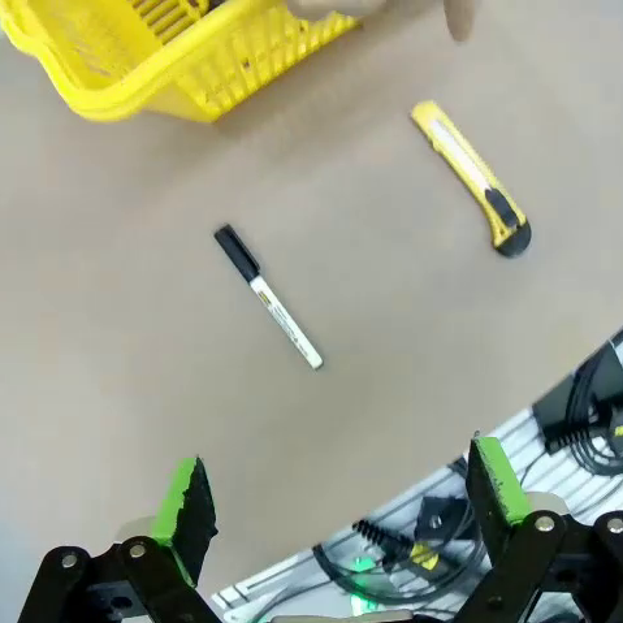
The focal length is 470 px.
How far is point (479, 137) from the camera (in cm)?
35.7
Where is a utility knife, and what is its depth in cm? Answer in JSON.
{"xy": [471, 177], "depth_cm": 35.7}
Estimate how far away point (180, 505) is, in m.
0.115
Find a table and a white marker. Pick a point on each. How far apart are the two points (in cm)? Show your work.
Table: at (48, 390), depth ~ 40.3 cm
White marker: at (267, 297), depth ~ 37.6 cm
Gap across the image ~ 23.3 cm
Depth gap = 40.3 - 37.6 = 2.7 cm
Total distance = sqrt(gap across the image**2 + depth gap**2) = sqrt(23.3**2 + 2.7**2) = 23.5 cm
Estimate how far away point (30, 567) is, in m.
0.438
